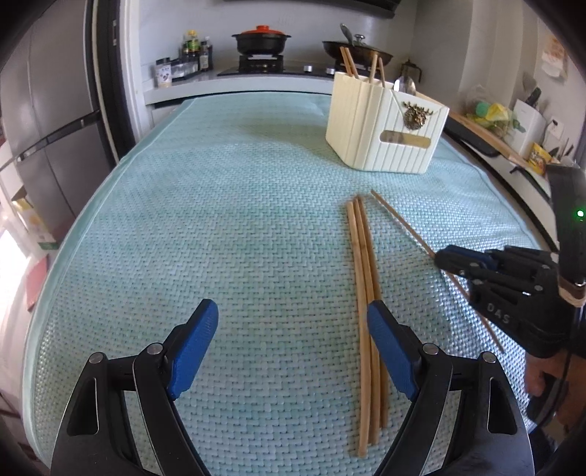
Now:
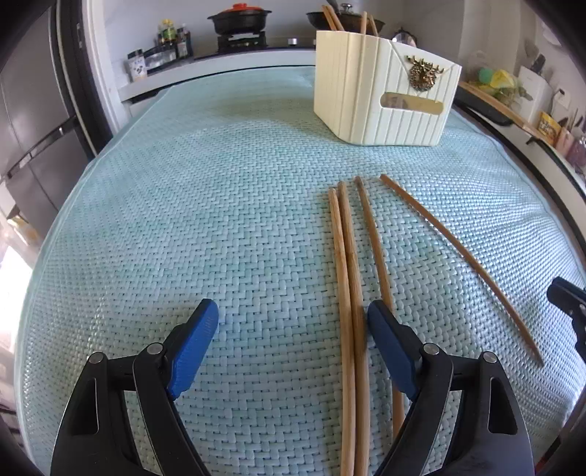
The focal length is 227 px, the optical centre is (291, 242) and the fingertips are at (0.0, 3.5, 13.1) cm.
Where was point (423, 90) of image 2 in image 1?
[414, 128]
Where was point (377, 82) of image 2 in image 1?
[379, 122]
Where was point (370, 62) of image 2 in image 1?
[374, 106]
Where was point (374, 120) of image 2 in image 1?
[374, 151]
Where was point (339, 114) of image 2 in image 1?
[347, 145]
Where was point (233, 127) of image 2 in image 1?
[260, 145]
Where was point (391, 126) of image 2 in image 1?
[386, 157]
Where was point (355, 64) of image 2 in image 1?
[363, 107]
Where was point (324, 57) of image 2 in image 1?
[338, 97]
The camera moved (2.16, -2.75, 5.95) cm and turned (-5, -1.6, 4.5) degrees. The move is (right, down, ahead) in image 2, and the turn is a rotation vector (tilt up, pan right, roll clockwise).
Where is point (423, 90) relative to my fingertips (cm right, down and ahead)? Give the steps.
Match in image 1: (414, 128)
Lens distortion: too large to triangulate
Estimated depth ≈ 17.0 cm
Right of the camera ≈ 14.1 cm
Down from the camera ≈ -16.3 cm
From the fingertips = (right, down, depth) - fingertips = (14.1, -16.3, 17.0) - (0.0, 3.5, 13.1) = (14.1, -19.8, 3.9) cm
Between the fingers? no
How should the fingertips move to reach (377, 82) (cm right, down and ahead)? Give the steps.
Match in image 1: (379, 122)
Lens distortion: too large to triangulate
Estimated depth ≈ 16.4 cm
Right of the camera ≈ 8.2 cm
Down from the camera ≈ -15.2 cm
From the fingertips = (right, down, depth) - fingertips = (8.2, -15.2, 16.4) - (0.0, 3.5, 13.1) = (8.2, -18.7, 3.3) cm
Between the fingers? no
